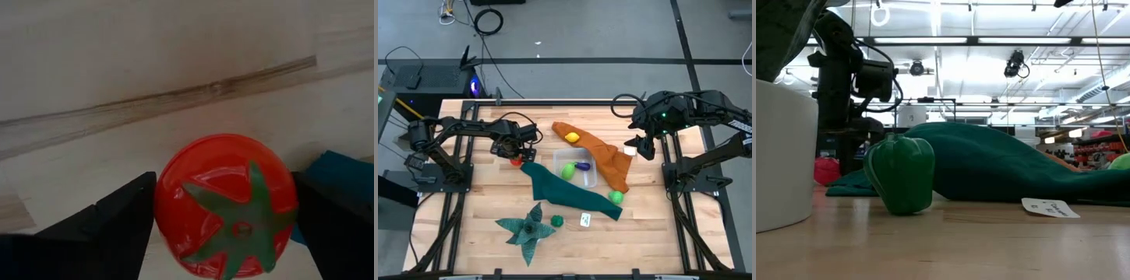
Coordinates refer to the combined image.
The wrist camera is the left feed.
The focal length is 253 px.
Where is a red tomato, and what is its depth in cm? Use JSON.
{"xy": [226, 206], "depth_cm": 8.0}
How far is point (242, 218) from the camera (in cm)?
8.1
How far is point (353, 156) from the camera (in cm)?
12.6
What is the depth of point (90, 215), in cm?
6.7
